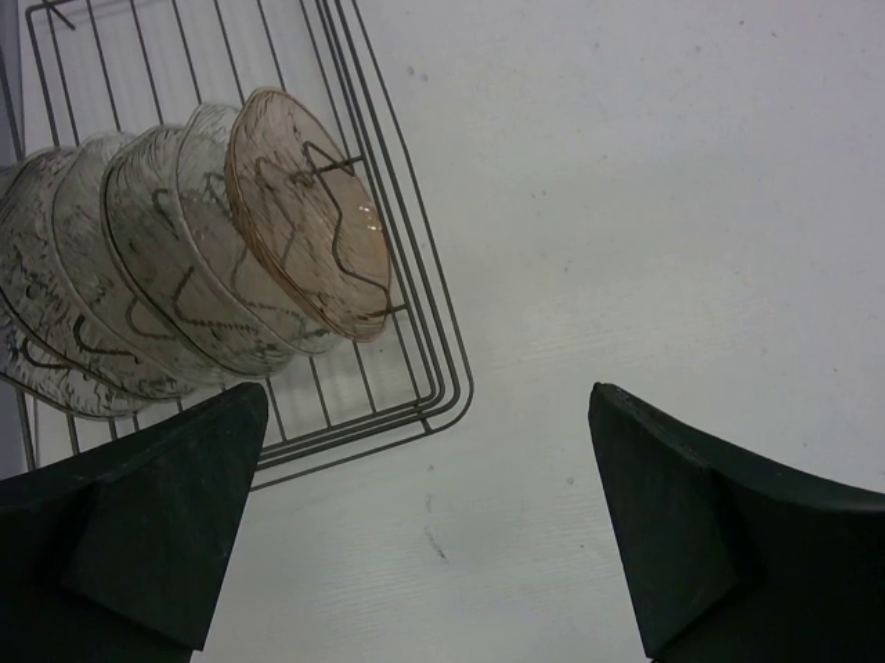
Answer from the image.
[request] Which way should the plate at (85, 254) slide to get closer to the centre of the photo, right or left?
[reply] right
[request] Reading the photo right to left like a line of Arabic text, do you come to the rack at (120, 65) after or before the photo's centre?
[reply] after
